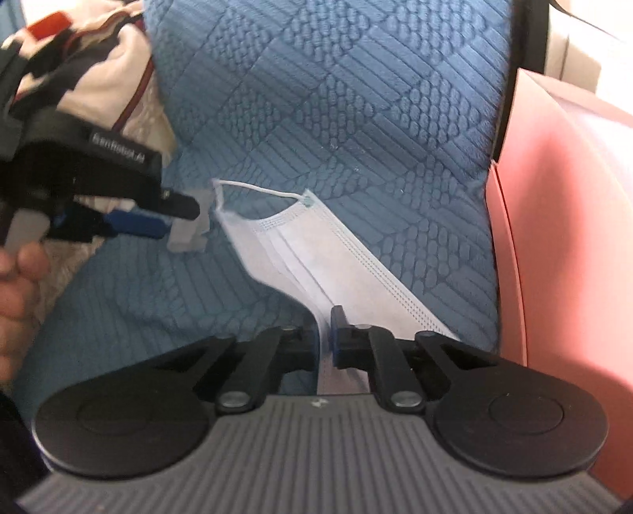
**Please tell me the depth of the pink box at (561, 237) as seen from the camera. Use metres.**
0.107

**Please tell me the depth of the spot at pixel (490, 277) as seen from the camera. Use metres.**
0.187

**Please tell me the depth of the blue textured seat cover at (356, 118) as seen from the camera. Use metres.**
0.263

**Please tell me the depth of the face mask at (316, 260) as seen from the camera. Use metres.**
0.190

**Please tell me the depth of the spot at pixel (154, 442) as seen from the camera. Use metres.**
0.037

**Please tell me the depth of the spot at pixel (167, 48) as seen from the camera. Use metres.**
0.244

